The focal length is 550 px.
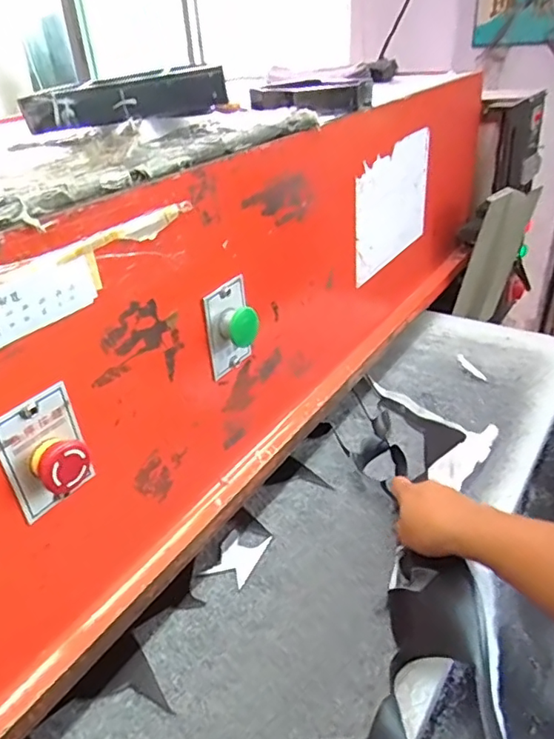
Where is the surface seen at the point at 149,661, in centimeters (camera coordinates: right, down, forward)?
(-11.7, 26.8, 50.5)

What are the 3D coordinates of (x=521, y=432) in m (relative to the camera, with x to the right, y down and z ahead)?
(0.331, 0.086, 0.747)

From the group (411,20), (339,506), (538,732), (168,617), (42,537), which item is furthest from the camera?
(411,20)

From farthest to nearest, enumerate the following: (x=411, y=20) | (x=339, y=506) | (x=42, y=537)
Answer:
(x=411, y=20), (x=339, y=506), (x=42, y=537)

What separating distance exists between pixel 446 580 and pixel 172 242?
1.288 feet

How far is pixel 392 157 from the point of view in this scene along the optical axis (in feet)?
2.446

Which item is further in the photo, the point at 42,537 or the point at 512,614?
the point at 512,614

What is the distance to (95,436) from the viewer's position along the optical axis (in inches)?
16.86

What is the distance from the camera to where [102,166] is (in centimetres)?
40.8

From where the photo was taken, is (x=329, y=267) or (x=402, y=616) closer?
(x=402, y=616)

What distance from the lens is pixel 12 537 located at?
0.390 meters

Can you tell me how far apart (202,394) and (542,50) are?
1.479 m

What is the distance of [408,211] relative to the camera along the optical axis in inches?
33.07

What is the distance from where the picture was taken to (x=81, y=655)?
446mm

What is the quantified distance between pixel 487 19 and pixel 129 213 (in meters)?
1.537

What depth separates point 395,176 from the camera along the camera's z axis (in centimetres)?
76.5

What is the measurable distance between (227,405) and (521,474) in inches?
14.78

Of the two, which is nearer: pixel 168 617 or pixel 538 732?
pixel 538 732

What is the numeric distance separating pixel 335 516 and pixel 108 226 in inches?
16.43

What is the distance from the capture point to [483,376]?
0.854m

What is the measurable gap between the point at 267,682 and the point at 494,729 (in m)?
0.186

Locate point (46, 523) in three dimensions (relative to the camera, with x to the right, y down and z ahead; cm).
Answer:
(-17.2, 11.5, 41.1)

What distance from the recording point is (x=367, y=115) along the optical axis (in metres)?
0.660
